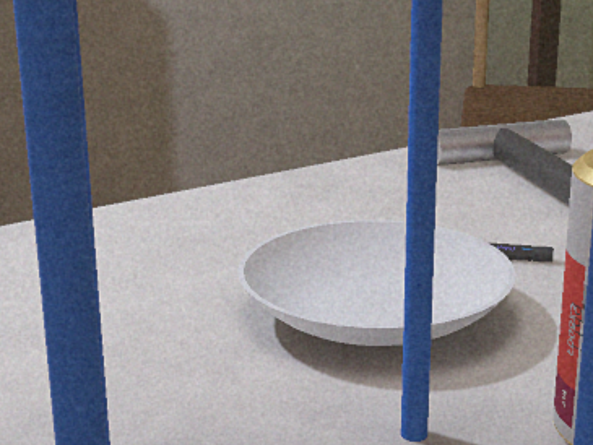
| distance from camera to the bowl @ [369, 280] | 24.4 inches. |
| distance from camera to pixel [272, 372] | 20.8 inches. |
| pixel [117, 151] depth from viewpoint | 112.8 inches. |
